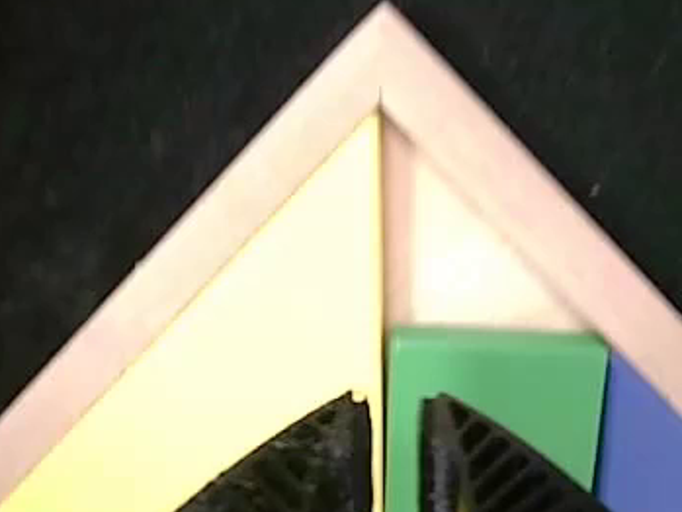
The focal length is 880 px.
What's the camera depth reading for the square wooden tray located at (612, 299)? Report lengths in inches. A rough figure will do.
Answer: The square wooden tray located at (612, 299) sits about 6 inches away.
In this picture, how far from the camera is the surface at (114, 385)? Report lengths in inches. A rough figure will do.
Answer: It's 6 inches away.
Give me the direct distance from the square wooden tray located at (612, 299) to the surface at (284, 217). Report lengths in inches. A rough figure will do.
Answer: I'd say 2 inches.
